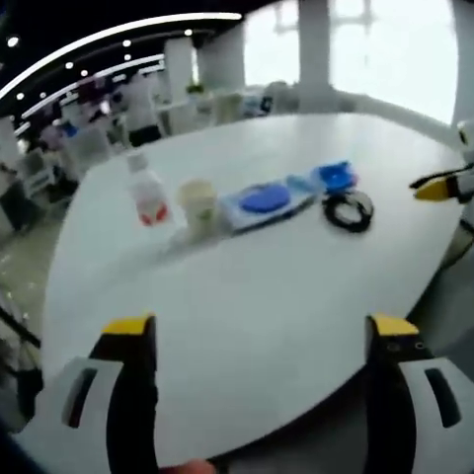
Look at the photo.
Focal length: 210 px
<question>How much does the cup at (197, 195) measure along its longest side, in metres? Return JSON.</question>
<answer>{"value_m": 0.102}</answer>
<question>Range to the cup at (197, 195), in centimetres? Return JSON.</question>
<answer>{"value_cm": 33.0}</answer>
